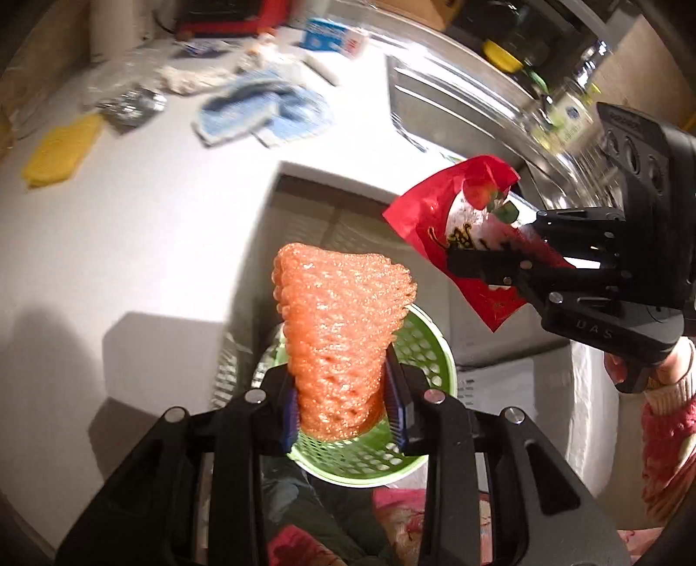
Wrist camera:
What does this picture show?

Two black grippers are being used near a white counter and sink, one with a bumpy orange object above a green basket and the other with a red packet.

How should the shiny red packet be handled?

Gently, without tearing it

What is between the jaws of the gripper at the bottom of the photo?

It is holding an orange object with a bumpy surface.

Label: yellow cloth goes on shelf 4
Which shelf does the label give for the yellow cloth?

Shelf 4

Estimate the distance between the camera and the green perforated basket at 429,353. (in centimeters)

About 39.1 centimeters from the camera.

